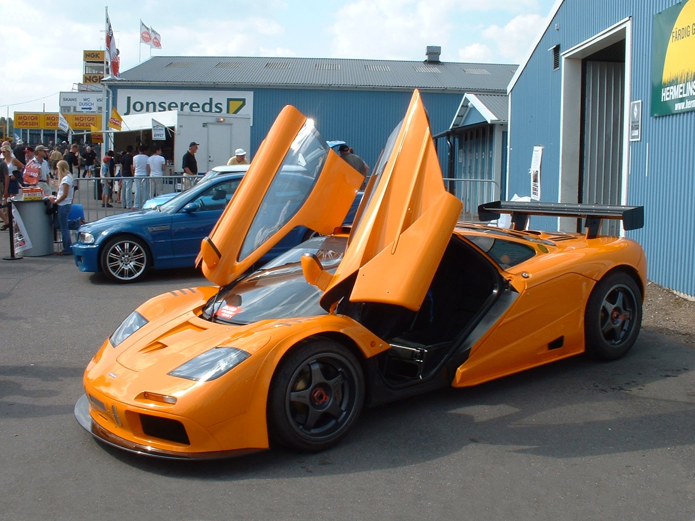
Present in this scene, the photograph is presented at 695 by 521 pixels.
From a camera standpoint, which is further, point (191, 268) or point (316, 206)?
point (191, 268)

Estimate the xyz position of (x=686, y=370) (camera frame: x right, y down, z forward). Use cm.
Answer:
(267, 87, 553)

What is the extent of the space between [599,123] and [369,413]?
28.3ft

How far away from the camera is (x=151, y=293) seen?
933 centimetres

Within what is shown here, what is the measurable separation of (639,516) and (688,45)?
20.8ft

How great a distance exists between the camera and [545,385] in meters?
5.20

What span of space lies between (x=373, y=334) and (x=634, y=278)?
2.64m

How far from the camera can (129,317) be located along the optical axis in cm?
504

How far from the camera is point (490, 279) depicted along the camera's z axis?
204 inches

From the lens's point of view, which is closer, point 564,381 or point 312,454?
point 312,454

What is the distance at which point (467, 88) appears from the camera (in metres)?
28.8

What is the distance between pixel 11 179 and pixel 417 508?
47.3 feet

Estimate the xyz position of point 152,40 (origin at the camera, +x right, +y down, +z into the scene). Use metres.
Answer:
(-12.10, -13.69, 43.50)

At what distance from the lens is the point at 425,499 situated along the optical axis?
3.52m

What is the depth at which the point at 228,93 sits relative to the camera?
28.8 meters

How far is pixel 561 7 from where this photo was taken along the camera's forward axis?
11.8 metres

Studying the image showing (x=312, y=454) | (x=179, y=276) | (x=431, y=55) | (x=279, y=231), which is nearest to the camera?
(x=312, y=454)

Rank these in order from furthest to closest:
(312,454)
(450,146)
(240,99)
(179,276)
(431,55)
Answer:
(431,55) → (240,99) → (450,146) → (179,276) → (312,454)

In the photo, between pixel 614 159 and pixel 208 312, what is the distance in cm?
901

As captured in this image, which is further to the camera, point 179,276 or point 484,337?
point 179,276

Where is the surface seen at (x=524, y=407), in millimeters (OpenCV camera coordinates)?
(1199, 999, 4742)

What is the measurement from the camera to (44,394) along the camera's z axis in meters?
5.29

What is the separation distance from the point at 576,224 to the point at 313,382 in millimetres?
8575
